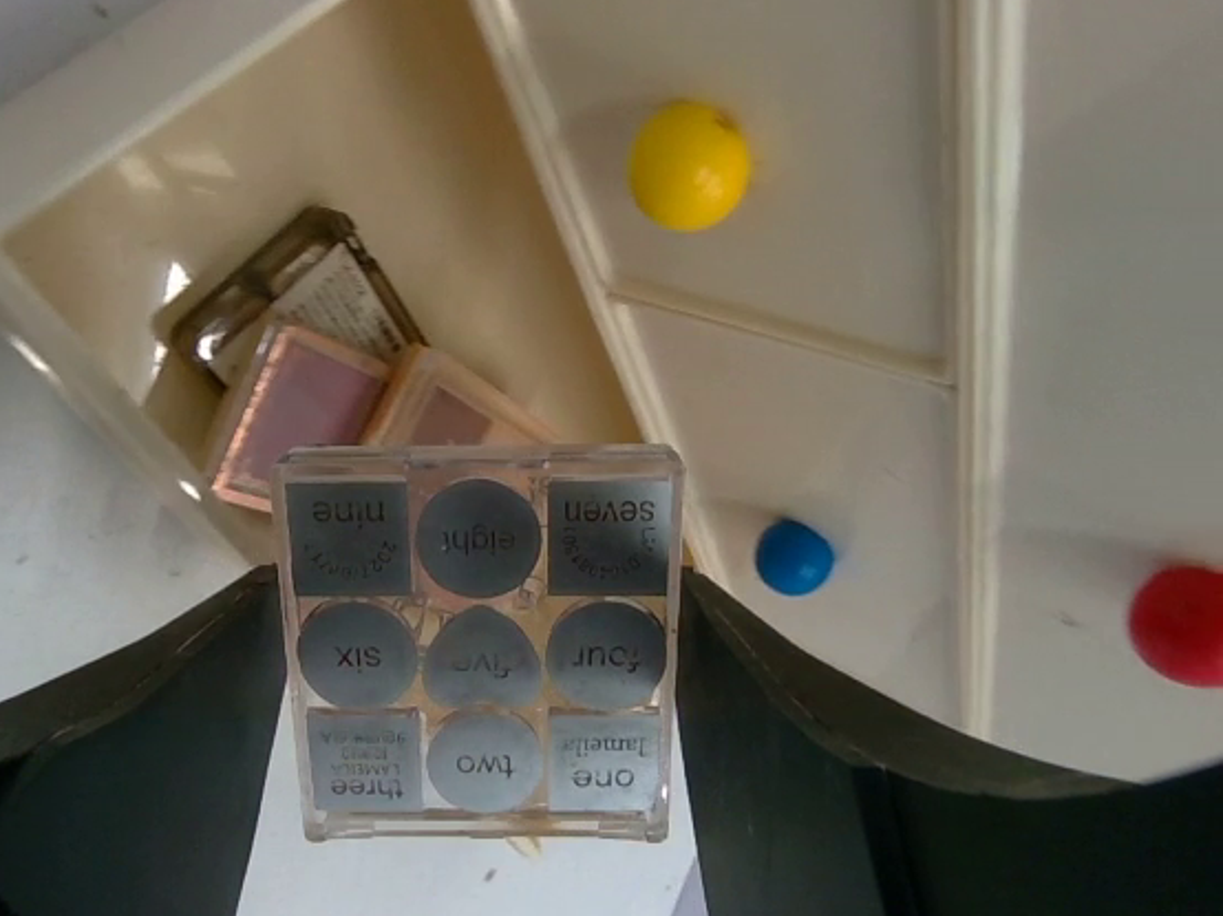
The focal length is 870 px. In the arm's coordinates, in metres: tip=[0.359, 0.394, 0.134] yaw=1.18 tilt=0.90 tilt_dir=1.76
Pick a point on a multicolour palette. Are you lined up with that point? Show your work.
Multicolour palette: pixel (480, 597)
Going straight down, the gripper lands at: (480, 586)
Offset right in the picture ≈ -0.011 m
Offset up in the picture ≈ 0.008 m
Picture right, in the arm's axes = (cos(yaw), sin(yaw)) = (cos(1.18), sin(1.18)) = (0.381, 0.925)
Picture up, in the arm's axes = (-sin(yaw), cos(yaw)) = (-0.925, 0.381)
Move = offset right * picture right + offset up * picture up = -0.011 * (0.381, 0.925) + 0.008 * (-0.925, 0.381) = (-0.012, -0.007) m
Goal = tip + move = (0.359, 0.394) + (-0.012, -0.007) = (0.347, 0.387) m
Length of the move = sqrt((-0.012)^2 + (-0.007)^2) = 0.014 m
Lined up (within 0.02 m)? 0.014 < 0.02, so yes
